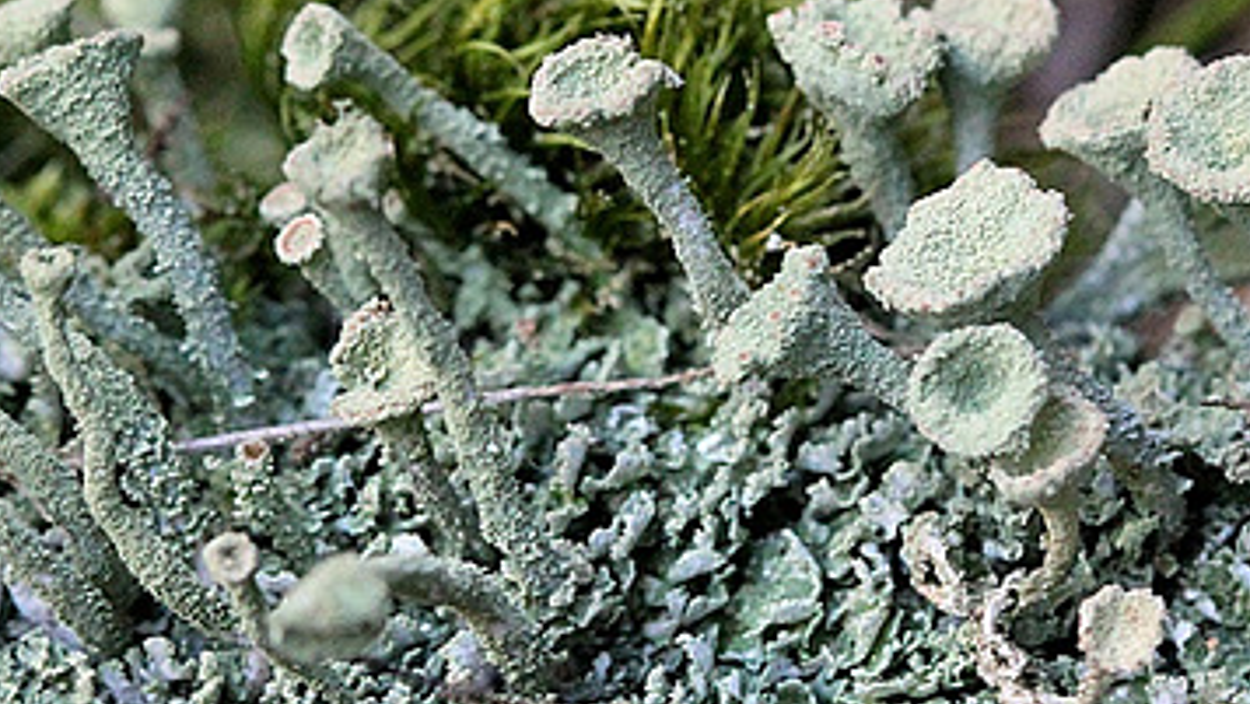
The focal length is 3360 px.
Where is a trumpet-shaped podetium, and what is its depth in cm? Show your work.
Pixel: (131, 180)
Edges: (54, 47), (250, 394)
Size in the image = √((250 − 54)² + (394 − 47)²) = 399 px
Physical size ≈ 1.4 cm
Depth = focal length × physical size ÷ size in the image = 3360 × 1.4 ÷ 399 = 11.8 cm
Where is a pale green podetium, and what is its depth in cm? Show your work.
Pixel: (439, 344)
Edges: (327, 127), (551, 660)
Size in the image = √((551 − 327)² + (660 − 127)²) = 578 px
Physical size ≈ 2.0 cm
Depth = focal length × physical size ÷ size in the image = 3360 × 2.0 ÷ 578 = 11.6 cm
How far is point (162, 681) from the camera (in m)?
0.122
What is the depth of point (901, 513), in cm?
12.4
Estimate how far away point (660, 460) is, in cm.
12.7
